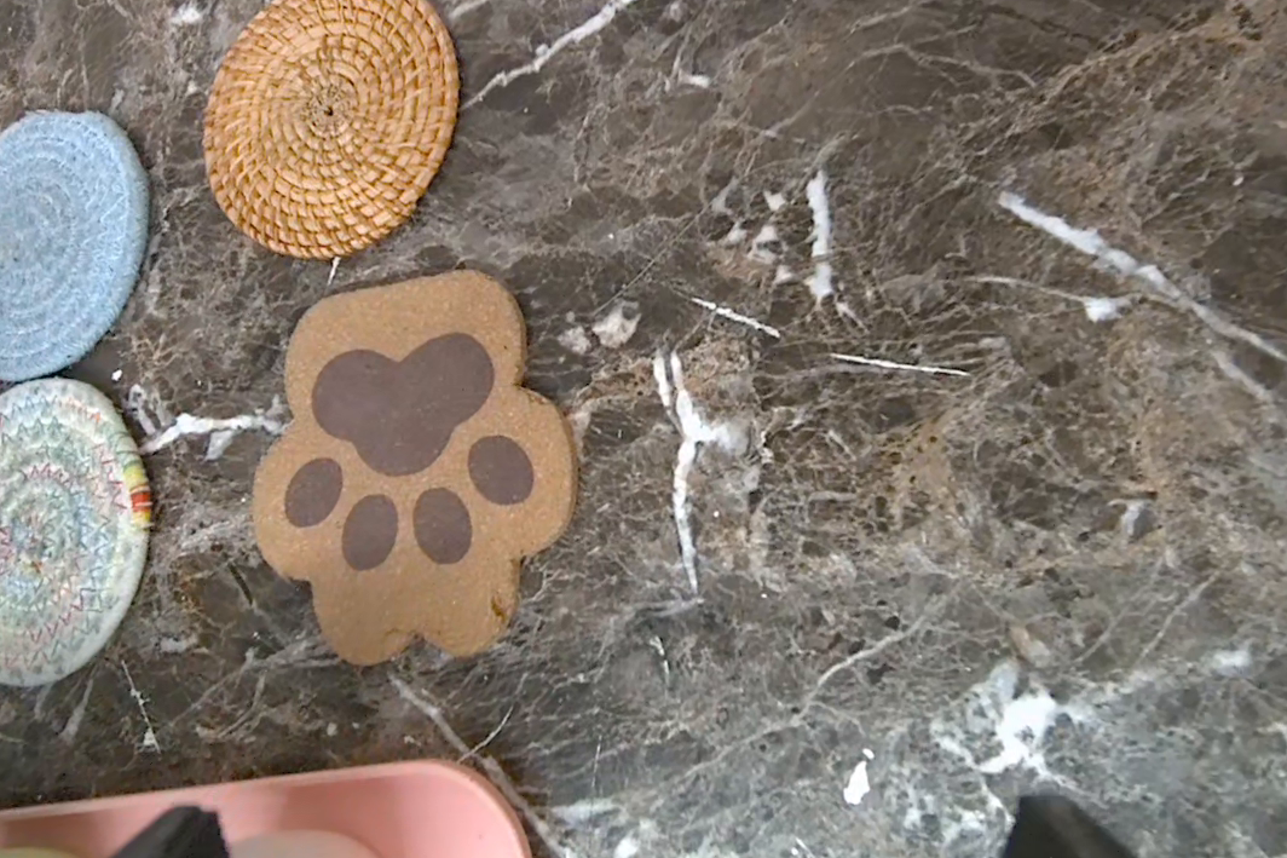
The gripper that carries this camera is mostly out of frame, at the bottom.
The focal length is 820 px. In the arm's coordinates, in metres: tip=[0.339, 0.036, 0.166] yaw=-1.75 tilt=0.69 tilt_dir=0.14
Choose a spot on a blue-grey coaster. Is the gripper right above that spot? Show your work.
Blue-grey coaster: at (34, 264)
Where the gripper would land: (750, 667)
Gap right in the image ~ -0.284 m
Gap up in the image ~ 0.135 m
Image right, in the arm's axes = (cos(yaw), sin(yaw)) = (cos(-1.75), sin(-1.75)) = (-0.178, -0.984)
Image up, in the arm's axes = (-sin(yaw), cos(yaw)) = (0.984, -0.178)
Move = gap right * image right + gap up * image up = -0.284 * (-0.178, -0.984) + 0.135 * (0.984, -0.178) = (0.183, 0.255) m
Target = tip + move = (0.339, 0.036) + (0.183, 0.255) = (0.522, 0.291) m
Distance to move = sqrt(0.183**2 + 0.255**2) = 0.314 m
Lined up (within 0.02 m)? 0.314 >= 0.02, so no
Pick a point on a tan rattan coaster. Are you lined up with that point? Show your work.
Tan rattan coaster: at (333, 103)
Where the gripper would land: (750, 667)
Gap right in the image ~ -0.151 m
Gap up in the image ~ 0.184 m
Image right, in the arm's axes = (cos(yaw), sin(yaw)) = (cos(-1.75), sin(-1.75)) = (-0.178, -0.984)
Image up, in the arm's axes = (-sin(yaw), cos(yaw)) = (0.984, -0.178)
Move = gap right * image right + gap up * image up = -0.151 * (-0.178, -0.984) + 0.184 * (0.984, -0.178) = (0.208, 0.116) m
Target = tip + move = (0.339, 0.036) + (0.208, 0.116) = (0.547, 0.152) m
Distance to move = sqrt(0.208**2 + 0.116**2) = 0.238 m
Lined up (within 0.02 m)? 0.238 >= 0.02, so no
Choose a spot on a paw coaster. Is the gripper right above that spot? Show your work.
Paw coaster: at (421, 476)
Where the gripper would land: (750, 667)
Gap right in the image ~ -0.108 m
Gap up in the image ~ 0.054 m
Image right, in the arm's axes = (cos(yaw), sin(yaw)) = (cos(-1.75), sin(-1.75)) = (-0.178, -0.984)
Image up, in the arm's axes = (-sin(yaw), cos(yaw)) = (0.984, -0.178)
Move = gap right * image right + gap up * image up = -0.108 * (-0.178, -0.984) + 0.054 * (0.984, -0.178) = (0.072, 0.097) m
Target = tip + move = (0.339, 0.036) + (0.072, 0.097) = (0.411, 0.133) m
Distance to move = sqrt(0.072**2 + 0.097**2) = 0.121 m
Lined up (within 0.02 m)? 0.121 >= 0.02, so no
